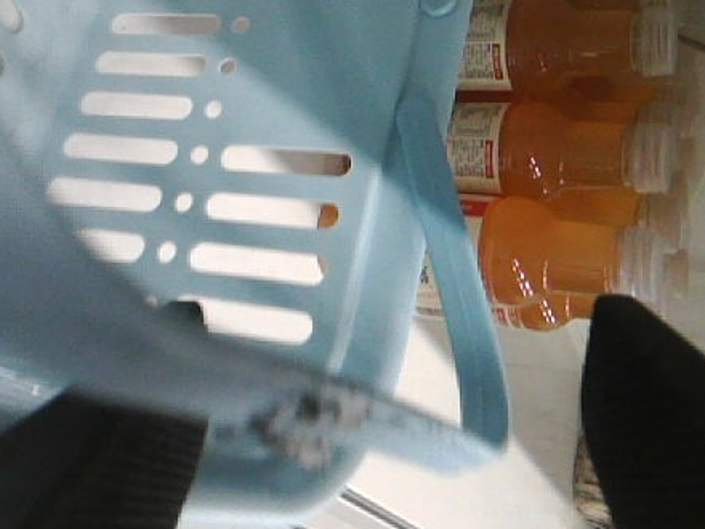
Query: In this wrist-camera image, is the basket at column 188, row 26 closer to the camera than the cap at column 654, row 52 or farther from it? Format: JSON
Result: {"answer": "closer"}
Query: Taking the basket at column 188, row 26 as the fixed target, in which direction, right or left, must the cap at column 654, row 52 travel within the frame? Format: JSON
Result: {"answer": "left"}
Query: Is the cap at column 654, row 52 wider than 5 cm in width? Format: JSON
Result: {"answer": false}
